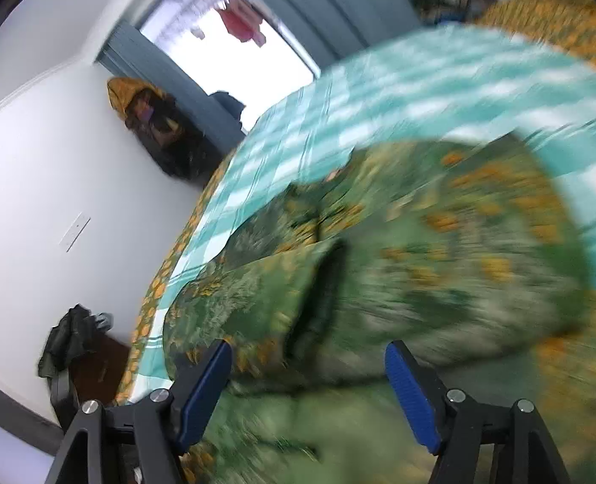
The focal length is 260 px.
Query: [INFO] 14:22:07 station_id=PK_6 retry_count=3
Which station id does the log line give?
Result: The station id in the log line is PK_6.
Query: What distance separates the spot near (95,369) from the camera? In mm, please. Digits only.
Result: 943
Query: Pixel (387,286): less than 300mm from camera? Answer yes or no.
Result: yes
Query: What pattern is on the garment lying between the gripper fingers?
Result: Camouflage-like blotches
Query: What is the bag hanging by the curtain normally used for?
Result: Carrying belongings
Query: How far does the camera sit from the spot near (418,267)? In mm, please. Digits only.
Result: 195
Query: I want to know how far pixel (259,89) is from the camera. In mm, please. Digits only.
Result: 2614
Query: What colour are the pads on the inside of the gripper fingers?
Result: Blue
